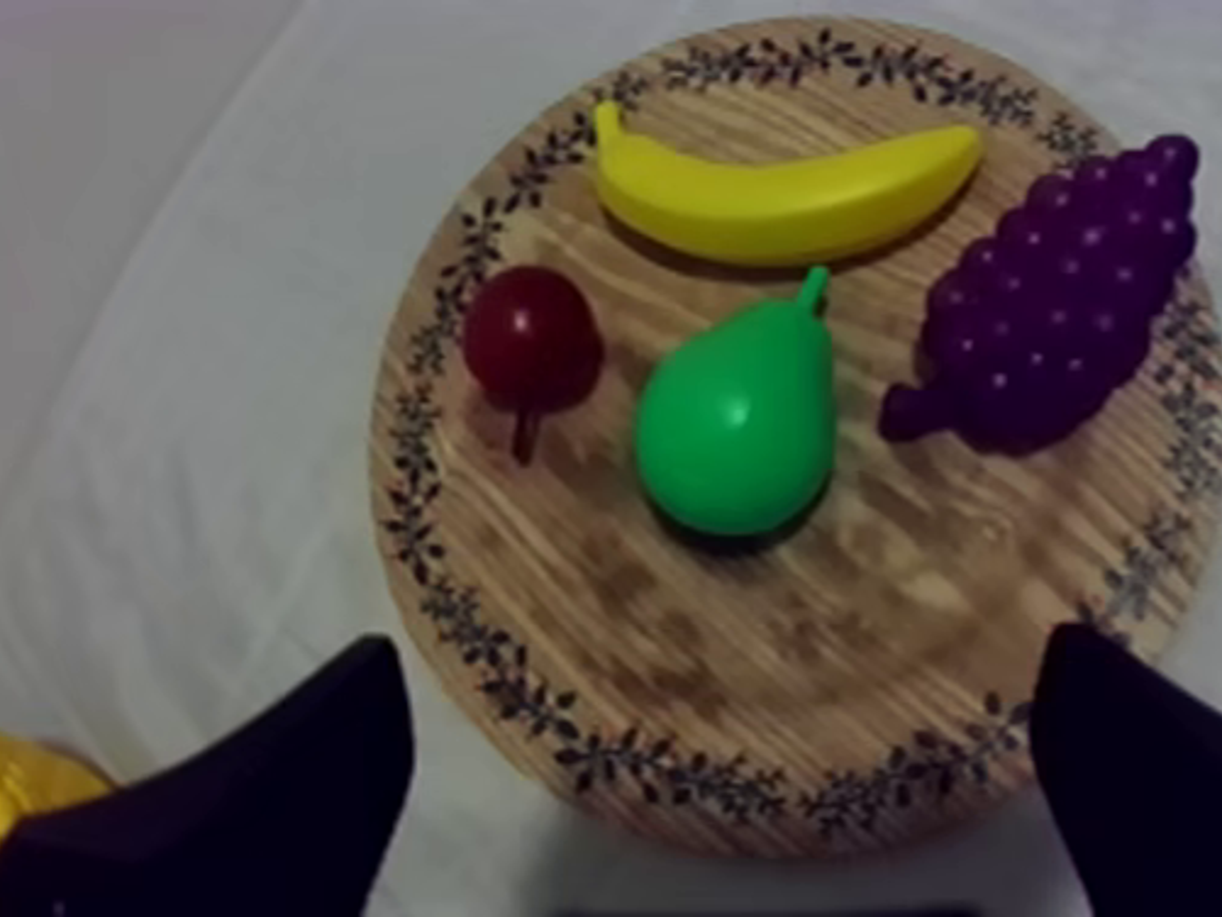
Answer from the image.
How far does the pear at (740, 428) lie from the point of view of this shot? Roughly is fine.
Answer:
29cm
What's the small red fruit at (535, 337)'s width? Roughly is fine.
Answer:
5cm
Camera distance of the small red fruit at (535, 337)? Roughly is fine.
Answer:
33cm
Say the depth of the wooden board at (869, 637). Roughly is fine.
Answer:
32cm
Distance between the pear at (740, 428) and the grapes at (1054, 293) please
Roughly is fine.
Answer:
11cm
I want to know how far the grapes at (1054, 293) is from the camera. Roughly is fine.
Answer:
28cm
